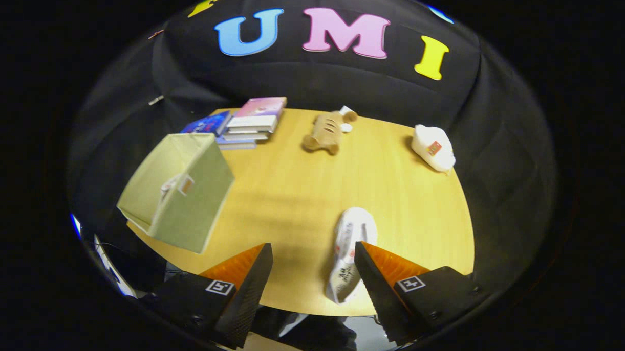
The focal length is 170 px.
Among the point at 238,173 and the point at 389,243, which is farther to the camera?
the point at 238,173

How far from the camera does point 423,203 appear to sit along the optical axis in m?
0.379

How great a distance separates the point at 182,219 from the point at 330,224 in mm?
321

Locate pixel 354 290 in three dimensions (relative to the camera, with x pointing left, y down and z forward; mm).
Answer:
(-68, 217, 206)

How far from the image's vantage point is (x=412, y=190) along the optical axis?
41.2 centimetres

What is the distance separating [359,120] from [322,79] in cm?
26.3

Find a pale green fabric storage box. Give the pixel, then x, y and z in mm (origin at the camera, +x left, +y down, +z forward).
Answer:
[179, 190], at (244, 29, 236)

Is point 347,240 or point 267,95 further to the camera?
point 267,95

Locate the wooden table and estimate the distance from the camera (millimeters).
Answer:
[289, 192], 424 millimeters

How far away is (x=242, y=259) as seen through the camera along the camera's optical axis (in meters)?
0.105

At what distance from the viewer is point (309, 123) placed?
638 mm

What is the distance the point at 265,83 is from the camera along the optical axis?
2.166ft

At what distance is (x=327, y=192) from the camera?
1.388 feet

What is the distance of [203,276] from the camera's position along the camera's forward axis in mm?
66

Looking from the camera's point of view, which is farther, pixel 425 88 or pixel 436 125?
pixel 436 125

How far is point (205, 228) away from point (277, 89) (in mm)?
715

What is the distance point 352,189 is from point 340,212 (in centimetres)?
8.4

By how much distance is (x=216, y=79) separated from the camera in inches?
24.97

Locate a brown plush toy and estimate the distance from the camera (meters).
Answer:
(326, 132), 0.496 meters

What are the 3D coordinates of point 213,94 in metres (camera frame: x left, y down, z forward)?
(0.561, -0.528, 0.722)
